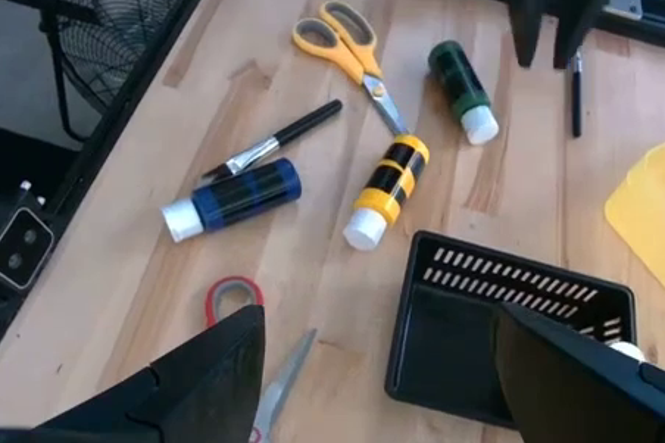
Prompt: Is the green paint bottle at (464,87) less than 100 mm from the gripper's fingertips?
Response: no

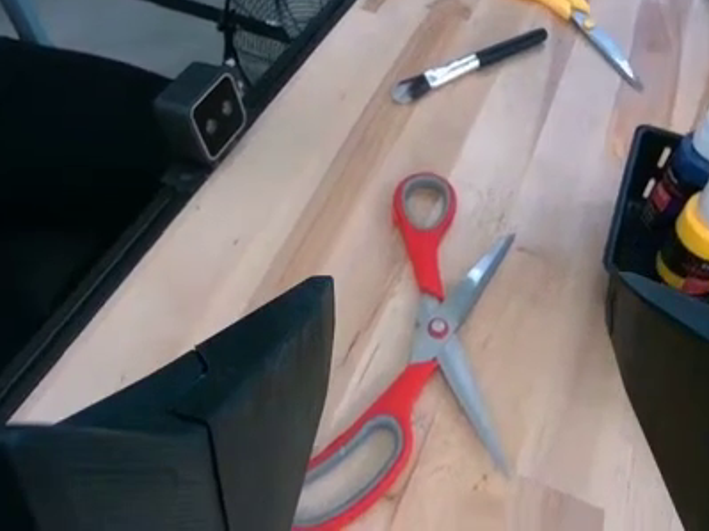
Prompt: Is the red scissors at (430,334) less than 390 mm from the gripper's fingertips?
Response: yes

